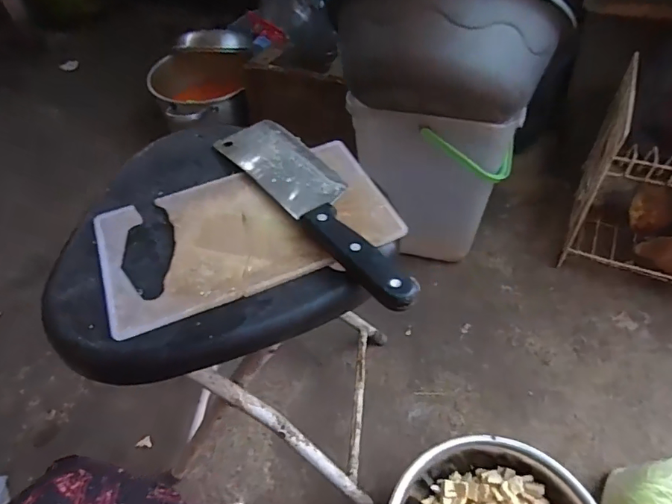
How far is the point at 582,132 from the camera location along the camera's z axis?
3.263 ft

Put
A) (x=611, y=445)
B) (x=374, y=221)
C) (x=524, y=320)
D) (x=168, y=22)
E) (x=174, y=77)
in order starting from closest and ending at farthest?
(x=374, y=221) → (x=611, y=445) → (x=524, y=320) → (x=174, y=77) → (x=168, y=22)

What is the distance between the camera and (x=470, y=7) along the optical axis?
1.709 ft

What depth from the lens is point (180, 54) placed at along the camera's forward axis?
1.241 m

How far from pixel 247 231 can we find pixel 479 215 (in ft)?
1.784

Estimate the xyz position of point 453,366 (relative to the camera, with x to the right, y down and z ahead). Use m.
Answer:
(0.199, 0.195, 0.798)

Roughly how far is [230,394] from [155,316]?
0.532ft

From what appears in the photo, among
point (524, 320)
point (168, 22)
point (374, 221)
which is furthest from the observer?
point (168, 22)

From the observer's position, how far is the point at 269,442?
2.406 ft

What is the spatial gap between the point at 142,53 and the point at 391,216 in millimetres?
1892

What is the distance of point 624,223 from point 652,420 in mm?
370

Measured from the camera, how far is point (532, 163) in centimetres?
108.2

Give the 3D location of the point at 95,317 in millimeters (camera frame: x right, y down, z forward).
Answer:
(-175, 48, 346)

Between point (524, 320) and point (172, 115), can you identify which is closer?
point (524, 320)

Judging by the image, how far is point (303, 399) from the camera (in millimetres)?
781

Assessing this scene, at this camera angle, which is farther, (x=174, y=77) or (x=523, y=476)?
(x=174, y=77)

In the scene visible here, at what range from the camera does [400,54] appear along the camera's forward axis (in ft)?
1.859

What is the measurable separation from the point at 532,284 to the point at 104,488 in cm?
75.2

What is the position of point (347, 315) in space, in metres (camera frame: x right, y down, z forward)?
(0.019, 0.101, 0.745)

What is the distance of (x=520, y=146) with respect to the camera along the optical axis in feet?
3.703

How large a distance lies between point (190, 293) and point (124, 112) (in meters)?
1.760

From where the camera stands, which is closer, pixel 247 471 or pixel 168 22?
pixel 247 471

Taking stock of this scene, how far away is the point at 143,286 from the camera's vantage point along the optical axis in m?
0.366
